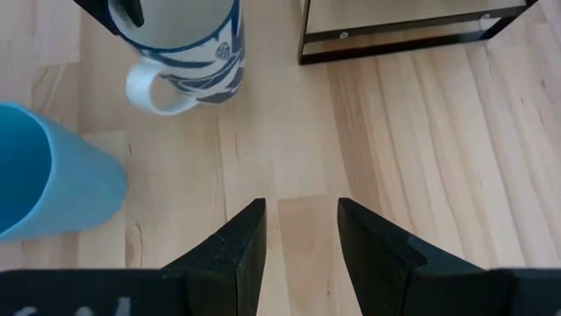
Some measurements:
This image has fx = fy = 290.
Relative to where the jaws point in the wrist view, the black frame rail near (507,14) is 90 mm up.
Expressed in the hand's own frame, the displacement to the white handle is 96 mm left, 47 mm up and 94 mm forward.
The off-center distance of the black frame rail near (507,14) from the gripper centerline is 193 mm right.
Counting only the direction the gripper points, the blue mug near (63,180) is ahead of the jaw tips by 63 mm.
